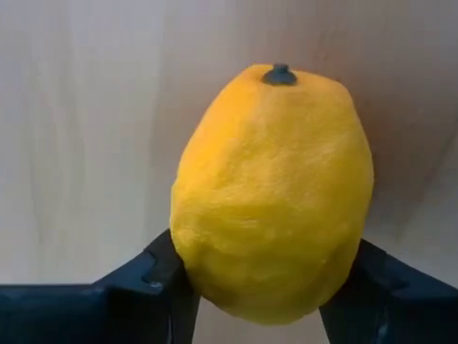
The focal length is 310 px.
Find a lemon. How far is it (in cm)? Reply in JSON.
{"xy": [272, 191], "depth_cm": 6.5}
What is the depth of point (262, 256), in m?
0.069
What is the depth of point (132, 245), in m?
0.132
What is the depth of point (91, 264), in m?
0.141
